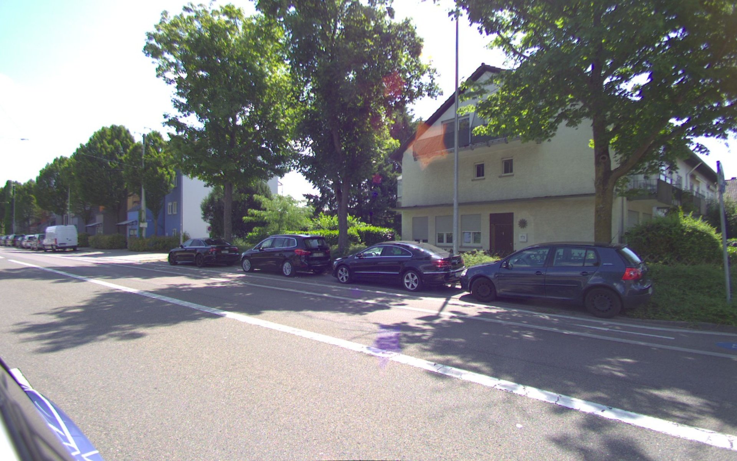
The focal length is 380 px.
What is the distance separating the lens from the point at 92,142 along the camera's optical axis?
4229cm

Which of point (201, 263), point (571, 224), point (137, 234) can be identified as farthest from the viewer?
point (137, 234)

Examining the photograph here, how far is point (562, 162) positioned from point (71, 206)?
5735 centimetres

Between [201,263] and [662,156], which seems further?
[201,263]

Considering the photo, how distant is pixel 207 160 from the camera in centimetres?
2197

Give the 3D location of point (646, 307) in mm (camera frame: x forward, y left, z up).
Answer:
(7675, -5680, -1523)

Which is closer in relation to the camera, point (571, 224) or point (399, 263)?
point (399, 263)

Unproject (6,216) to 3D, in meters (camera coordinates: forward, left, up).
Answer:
(72.94, 67.90, 2.40)

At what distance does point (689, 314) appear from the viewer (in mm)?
7264

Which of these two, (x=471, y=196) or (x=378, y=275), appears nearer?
(x=378, y=275)

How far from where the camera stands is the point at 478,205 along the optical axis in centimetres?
1966

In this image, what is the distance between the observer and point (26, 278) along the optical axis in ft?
42.8

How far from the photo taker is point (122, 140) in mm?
43279

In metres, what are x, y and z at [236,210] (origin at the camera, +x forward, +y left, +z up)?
(28.87, 9.53, 1.38)

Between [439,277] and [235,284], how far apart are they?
6.39 metres

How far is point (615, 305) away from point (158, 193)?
36.8 m

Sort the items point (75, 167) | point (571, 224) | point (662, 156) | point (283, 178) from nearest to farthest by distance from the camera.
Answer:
point (662, 156), point (571, 224), point (283, 178), point (75, 167)

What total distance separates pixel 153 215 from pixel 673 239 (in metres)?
38.9

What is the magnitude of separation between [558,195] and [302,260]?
36.2 feet

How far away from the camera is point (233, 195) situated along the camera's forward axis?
28871mm

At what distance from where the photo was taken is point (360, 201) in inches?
1503

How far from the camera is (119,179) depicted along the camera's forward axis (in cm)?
4110

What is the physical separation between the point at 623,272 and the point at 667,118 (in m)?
3.99
